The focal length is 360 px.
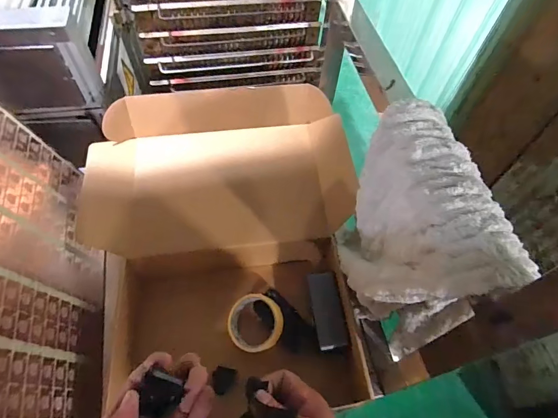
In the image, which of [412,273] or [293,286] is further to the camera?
[293,286]

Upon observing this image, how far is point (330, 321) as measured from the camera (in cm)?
58.8

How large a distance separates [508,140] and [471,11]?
462 millimetres

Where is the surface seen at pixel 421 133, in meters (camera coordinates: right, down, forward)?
(0.151, -0.079, 0.372)

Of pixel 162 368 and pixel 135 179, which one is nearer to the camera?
pixel 162 368

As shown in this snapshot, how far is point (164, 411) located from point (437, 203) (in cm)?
30.9

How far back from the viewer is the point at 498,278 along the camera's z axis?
0.940 feet

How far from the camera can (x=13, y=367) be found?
427 millimetres

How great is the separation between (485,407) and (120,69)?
5.411 feet

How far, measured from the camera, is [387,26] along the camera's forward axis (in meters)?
1.729

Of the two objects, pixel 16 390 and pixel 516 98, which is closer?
pixel 16 390

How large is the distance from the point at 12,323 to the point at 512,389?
145.8 centimetres

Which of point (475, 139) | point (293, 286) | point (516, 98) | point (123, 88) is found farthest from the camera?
point (475, 139)

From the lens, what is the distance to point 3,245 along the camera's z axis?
476mm

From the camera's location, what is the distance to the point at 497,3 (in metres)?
1.064

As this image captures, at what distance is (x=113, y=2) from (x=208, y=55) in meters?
0.292

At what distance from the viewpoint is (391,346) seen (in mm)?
632

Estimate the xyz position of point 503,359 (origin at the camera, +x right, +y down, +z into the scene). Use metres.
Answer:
(0.788, 0.525, 1.247)

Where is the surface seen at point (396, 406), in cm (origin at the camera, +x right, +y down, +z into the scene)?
(41.4, 69.3, 126.4)

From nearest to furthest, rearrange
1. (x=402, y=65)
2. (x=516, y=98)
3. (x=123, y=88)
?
(x=123, y=88) → (x=516, y=98) → (x=402, y=65)

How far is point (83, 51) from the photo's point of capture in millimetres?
697

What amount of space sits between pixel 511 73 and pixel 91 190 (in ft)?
3.935

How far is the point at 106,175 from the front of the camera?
65.3 centimetres
